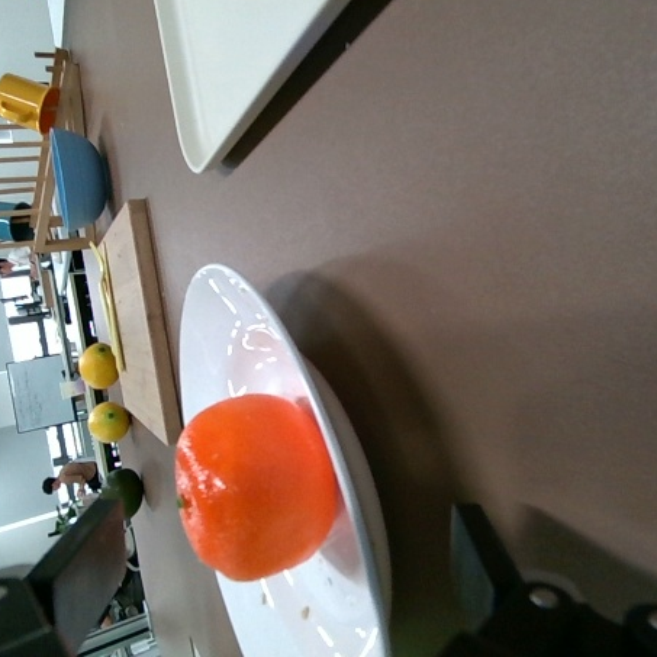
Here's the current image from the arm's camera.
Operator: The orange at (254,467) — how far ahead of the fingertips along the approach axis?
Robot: 1.5 inches forward.
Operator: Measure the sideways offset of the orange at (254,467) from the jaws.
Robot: Roughly 0.6 inches left.
